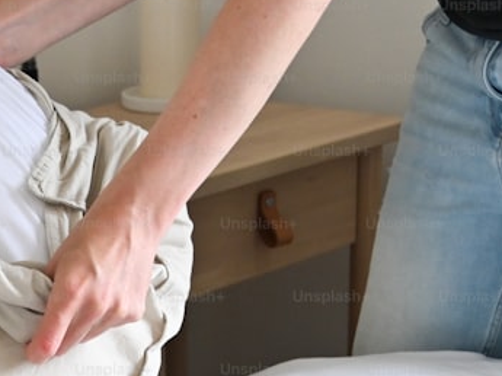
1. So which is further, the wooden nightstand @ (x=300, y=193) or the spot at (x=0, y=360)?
the wooden nightstand @ (x=300, y=193)
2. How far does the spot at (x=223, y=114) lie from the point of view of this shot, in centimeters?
approx. 185.5 centimeters
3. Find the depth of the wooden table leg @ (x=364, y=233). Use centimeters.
approx. 273.7 centimeters
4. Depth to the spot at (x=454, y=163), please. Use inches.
approx. 82.9 inches
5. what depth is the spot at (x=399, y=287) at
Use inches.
approx. 86.1 inches
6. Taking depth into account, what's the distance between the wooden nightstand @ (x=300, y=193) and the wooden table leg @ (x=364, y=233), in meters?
approx. 0.142 meters
